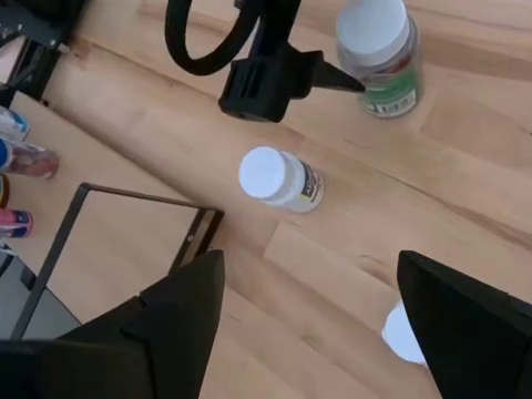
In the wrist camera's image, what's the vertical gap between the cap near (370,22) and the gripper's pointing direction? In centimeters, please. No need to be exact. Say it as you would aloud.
Nine centimetres up

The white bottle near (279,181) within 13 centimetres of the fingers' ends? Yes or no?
No

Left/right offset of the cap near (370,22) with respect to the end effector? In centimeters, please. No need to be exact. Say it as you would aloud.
Five centimetres right

